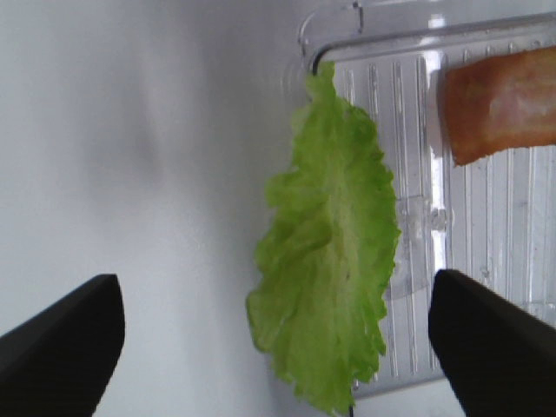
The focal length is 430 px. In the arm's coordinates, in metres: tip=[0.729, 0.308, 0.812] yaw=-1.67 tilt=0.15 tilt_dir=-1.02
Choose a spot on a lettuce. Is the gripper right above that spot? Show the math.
Lettuce: at (325, 254)
Going straight down, the gripper lands at: (276, 302)
Offset right in the picture ≈ 0.017 m
Offset up in the picture ≈ 0.008 m
Picture right, in the arm's axes = (cos(yaw), sin(yaw)) = (cos(-1.67), sin(-1.67)) = (-0.099, -0.995)
Picture up, in the arm's axes = (-sin(yaw), cos(yaw)) = (0.995, -0.099)
Move = offset right · picture right + offset up · picture up = 0.017 · (-0.099, -0.995) + 0.008 · (0.995, -0.099) = (0.006, -0.018) m
New position = tip + move = (0.729, 0.308) + (0.006, -0.018) = (0.735, 0.290) m
Length of the move = √(0.006² + (-0.018)²) = 0.019 m
Lined up (within 0.02 m)? 0.019 < 0.02, so yes
